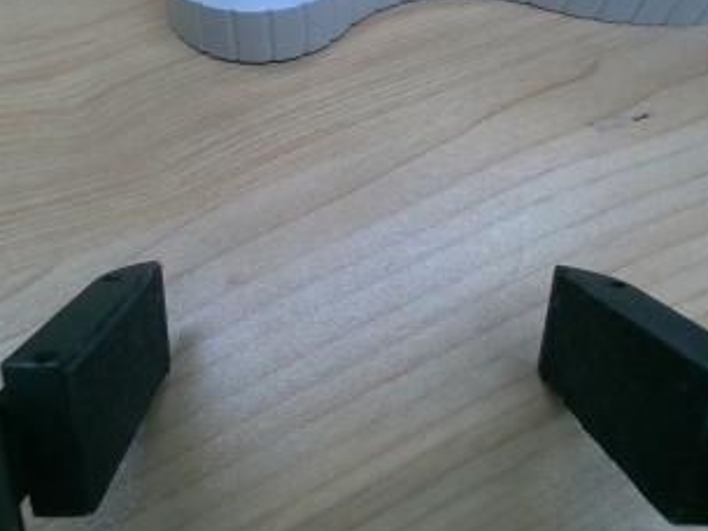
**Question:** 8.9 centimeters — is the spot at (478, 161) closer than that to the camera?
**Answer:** No

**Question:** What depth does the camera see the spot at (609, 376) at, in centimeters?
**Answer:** ~7.9 centimeters

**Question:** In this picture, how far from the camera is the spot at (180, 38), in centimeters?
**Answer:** ~14.7 centimeters

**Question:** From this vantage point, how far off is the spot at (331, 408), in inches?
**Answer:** ~4.0 inches

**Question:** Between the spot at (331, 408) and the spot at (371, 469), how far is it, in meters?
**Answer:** ~0.014 meters

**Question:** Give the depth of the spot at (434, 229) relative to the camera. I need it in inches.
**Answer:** ~4.8 inches

